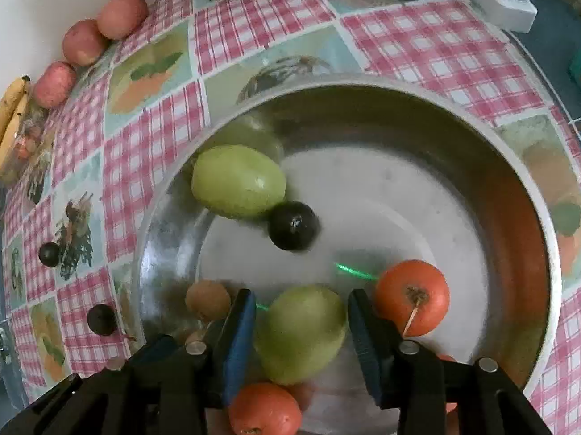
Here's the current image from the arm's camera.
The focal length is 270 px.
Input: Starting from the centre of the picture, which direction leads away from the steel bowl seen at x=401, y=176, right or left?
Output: left
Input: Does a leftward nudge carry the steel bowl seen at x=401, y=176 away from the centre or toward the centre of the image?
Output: toward the centre
